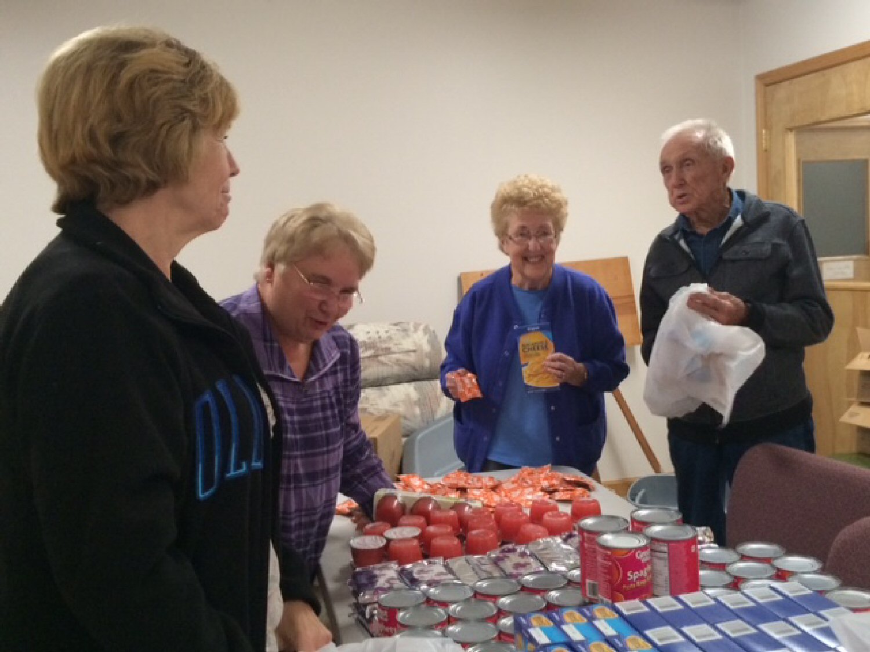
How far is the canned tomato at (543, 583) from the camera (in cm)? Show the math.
Endpoints: (521, 588), (567, 578)
True span ≈ 7.6 cm
Span in pixels = √((567 - 521)² + (588 - 578)²) = 47 px
Focal length ≈ 780 px
Depth = focal length · true span / span in pixels = 780 · 7.6 / 47 = 126.1 cm
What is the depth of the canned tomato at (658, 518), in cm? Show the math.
Endpoints: (629, 524), (679, 513)
True span ≈ 8.6 cm
Span in pixels = √((679 - 629)² + (524 - 513)²) = 51 px
Depth = focal length · true span / span in pixels = 780 · 8.6 / 51 = 131.5 cm
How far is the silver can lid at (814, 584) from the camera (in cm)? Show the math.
Endpoints: (794, 575), (839, 587)
True span ≈ 6.9 cm
Span in pixels = √((839 - 794)² + (587 - 575)²) = 47 px
Depth = focal length · true span / span in pixels = 780 · 6.9 / 47 = 114.5 cm
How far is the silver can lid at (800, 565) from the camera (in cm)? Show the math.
Endpoints: (772, 564), (821, 564)
True span ≈ 7.6 cm
Span in pixels = 821 - 772 = 49 px
Depth = focal length · true span / span in pixels = 780 · 7.6 / 49 = 121.0 cm
